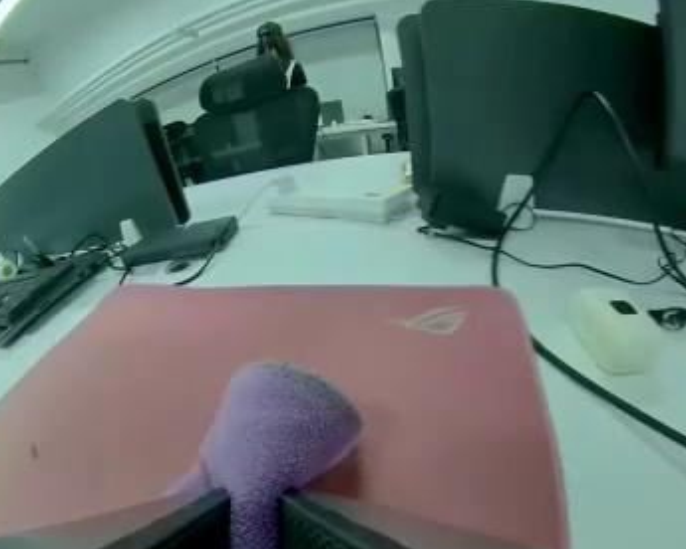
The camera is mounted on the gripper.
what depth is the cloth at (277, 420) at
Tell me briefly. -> Approximately 0.096 m.
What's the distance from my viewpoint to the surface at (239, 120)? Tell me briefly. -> Somewhere near 1.064 m.
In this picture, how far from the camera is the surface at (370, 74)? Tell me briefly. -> Approximately 3.016 m.
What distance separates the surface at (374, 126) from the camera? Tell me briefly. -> Roughly 2.583 m from the viewpoint.
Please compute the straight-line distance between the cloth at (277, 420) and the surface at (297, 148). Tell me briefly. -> Somewhere around 1.083 m.
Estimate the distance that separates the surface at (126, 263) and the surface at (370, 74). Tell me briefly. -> Somewhere around 3.377 m.
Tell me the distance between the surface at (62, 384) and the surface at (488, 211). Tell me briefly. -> Somewhere around 0.463 m.
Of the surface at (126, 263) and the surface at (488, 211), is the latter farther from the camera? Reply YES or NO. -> NO.
